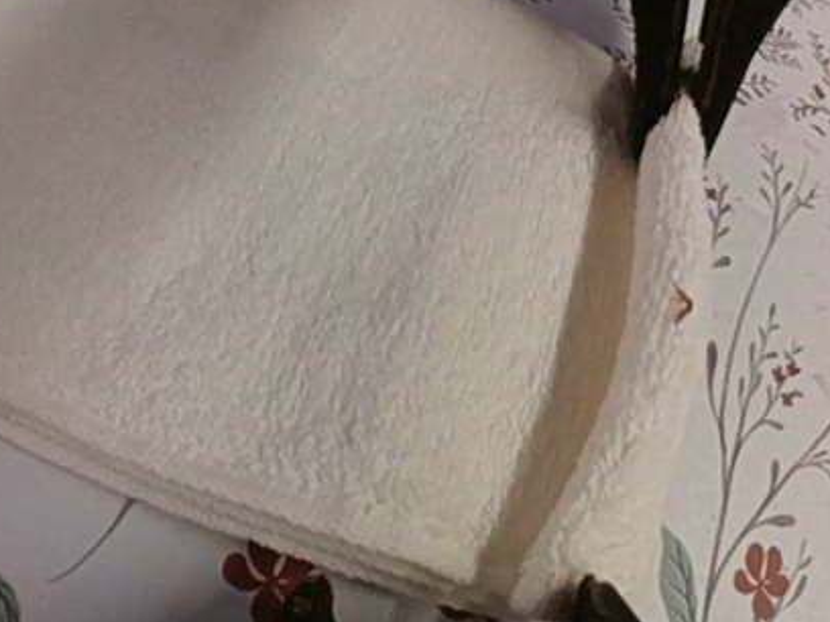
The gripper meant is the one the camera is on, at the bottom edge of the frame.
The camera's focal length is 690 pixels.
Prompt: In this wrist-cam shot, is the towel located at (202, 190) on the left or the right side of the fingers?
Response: left

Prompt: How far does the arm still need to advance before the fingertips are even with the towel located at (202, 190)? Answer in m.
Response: 0.045

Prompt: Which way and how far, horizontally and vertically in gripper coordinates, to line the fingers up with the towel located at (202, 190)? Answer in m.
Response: 0.043 left / 0.049 up

